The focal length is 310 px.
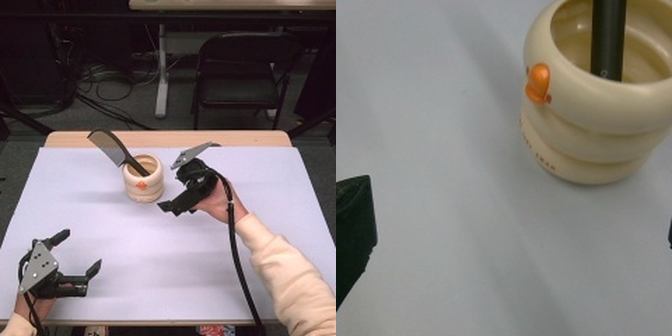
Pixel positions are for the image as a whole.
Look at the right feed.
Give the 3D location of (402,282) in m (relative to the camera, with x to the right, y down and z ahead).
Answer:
(-0.067, 0.076, 0.199)

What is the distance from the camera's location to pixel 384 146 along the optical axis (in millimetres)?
249

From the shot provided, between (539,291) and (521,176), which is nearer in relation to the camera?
(539,291)

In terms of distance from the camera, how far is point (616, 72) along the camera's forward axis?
0.562ft

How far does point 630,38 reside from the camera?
19.6cm

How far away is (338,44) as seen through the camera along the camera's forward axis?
0.309 meters

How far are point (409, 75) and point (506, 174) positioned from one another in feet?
0.462

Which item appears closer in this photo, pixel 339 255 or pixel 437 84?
pixel 339 255

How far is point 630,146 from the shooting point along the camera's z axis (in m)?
0.178

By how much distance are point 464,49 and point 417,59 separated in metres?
0.046

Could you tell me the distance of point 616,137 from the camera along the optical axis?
172 millimetres

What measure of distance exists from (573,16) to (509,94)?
3.83 inches

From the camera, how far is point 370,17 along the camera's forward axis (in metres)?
0.327

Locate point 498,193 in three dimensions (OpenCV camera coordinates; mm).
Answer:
(-4, 19, 228)

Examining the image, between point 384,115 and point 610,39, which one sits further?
point 384,115

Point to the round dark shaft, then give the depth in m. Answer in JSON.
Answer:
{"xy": [608, 36], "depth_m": 0.170}

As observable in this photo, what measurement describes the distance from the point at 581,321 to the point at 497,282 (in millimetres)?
56

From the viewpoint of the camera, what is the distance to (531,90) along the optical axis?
0.169 m
